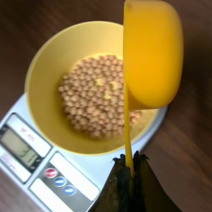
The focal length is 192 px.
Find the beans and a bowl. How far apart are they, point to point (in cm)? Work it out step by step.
Beans: at (95, 103), depth ≈ 19.4 cm
Bowl: at (48, 65), depth ≈ 18.2 cm
Difference in the image plane ≈ 5.6 cm
Depth difference = 19.4 - 18.2 = 1.2 cm
Distance = √(difference in the image plane² + depth difference²) = √(5.6² + 1.2²) = 5.7 cm
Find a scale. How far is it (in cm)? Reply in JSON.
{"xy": [65, 171], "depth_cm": 21.2}
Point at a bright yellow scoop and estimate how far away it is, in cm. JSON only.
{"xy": [152, 53], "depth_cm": 9.5}
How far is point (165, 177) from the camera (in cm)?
22.2
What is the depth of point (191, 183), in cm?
21.9
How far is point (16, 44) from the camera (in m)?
0.274
